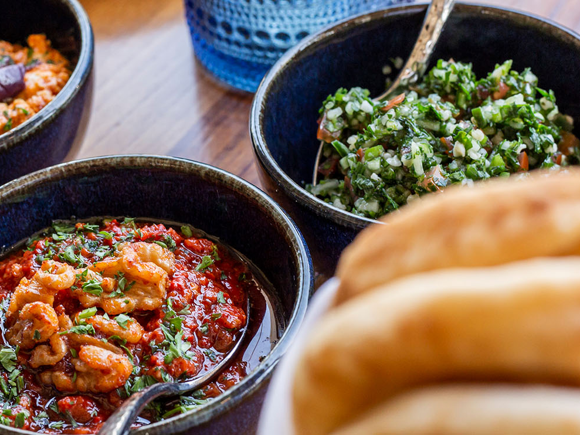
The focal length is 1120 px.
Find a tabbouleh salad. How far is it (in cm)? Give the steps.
Pixel: (438, 136)
Edge pixels: (319, 160), (568, 116)
Span in pixels = √((568 − 319)² + (160 − 116)²) = 253 px
Physical span ≈ 6.4 cm
Depth = focal length × physical span ÷ span in pixels = 1120 × 6.4 ÷ 253 = 28.3 cm
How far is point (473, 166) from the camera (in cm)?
27.2
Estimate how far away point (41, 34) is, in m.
0.358
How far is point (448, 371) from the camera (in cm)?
16.3
